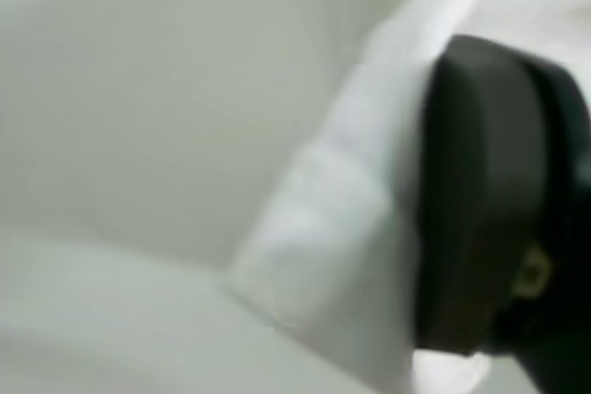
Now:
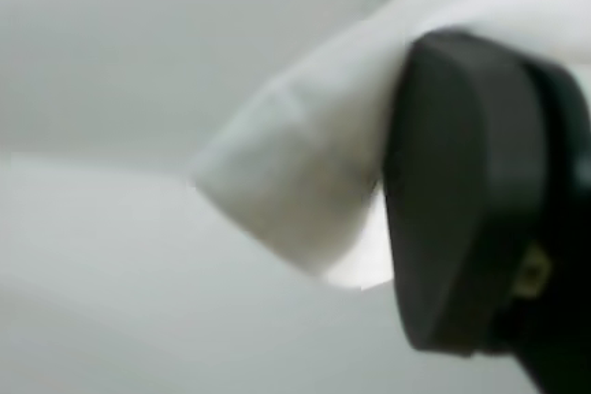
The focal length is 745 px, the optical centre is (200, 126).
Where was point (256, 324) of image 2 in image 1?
[137, 312]
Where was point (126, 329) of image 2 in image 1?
[4, 332]
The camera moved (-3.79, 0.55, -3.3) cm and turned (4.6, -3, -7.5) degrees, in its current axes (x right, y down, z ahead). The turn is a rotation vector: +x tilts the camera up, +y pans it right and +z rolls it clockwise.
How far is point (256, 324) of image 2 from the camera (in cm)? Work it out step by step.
Same point in image 1: (137, 312)
Lens distortion: small
Without the rotation = (137, 312) rotated by (-4.6, 3, 7.5) degrees = (147, 368)
Shift in x = 147 - 256 = -109 px
Pixels from centre = 147 - 200 = -53 px
Depth = (focal length · move right - pixels from centre · move ahead) / shift = (745 · (-3.79) - (-53) · (-3.3)) / (-109) = (-2823.55 - 174.9) / (-109) = -2998.45 / (-109) = 27.5 cm
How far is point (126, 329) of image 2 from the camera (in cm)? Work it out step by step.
Same point in image 1: (4, 332)
Lens distortion: small
Without the rotation = (4, 332) rotated by (-4.6, 3, 7.5) degrees = (12, 369)
Shift in x = 12 - 126 = -114 px
Pixels from centre = 12 - 200 = -188 px
Depth = (focal length · move right - pixels from centre · move ahead) / shift = (745 · (-3.79) - (-188) · (-3.3)) / (-114) = (-2823.55 - 620.4) / (-114) = -3443.95 / (-114) = 30.2 cm
